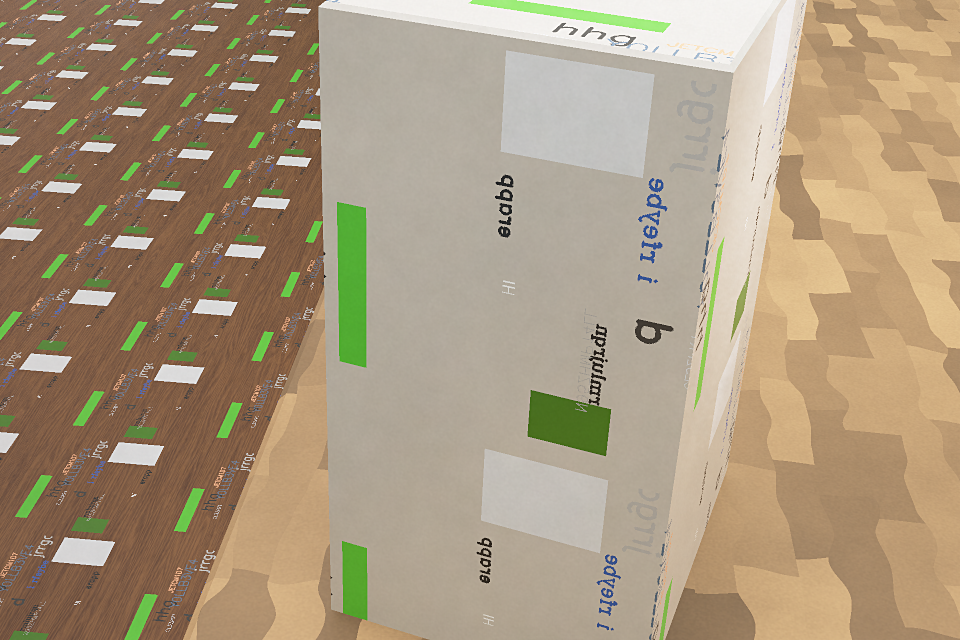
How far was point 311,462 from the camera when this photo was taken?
29.8 centimetres

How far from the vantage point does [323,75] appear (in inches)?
7.86

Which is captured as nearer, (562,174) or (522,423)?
(562,174)

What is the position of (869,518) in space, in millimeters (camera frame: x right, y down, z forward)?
(87, 44, 289)

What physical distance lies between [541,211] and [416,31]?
33 millimetres

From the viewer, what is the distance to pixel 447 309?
0.21m

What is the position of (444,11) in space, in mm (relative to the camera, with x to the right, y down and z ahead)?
(-5, -46, 192)

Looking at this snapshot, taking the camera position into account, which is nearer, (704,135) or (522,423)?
(704,135)

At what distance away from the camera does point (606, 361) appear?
8.07 inches

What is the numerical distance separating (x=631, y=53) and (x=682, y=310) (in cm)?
4.0

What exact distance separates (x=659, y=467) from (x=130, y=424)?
182.2 cm

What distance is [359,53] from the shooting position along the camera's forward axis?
196 millimetres

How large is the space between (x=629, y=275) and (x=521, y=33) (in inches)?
1.57

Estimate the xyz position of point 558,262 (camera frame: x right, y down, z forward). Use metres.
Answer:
(0.012, -0.009, 0.200)

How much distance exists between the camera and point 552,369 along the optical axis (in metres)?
0.21

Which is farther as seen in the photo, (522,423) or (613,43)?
(522,423)

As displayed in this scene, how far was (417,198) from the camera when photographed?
0.669 ft

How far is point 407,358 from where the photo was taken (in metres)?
0.22

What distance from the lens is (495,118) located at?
0.19m

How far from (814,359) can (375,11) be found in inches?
7.73

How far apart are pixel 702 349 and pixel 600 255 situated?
0.03 m
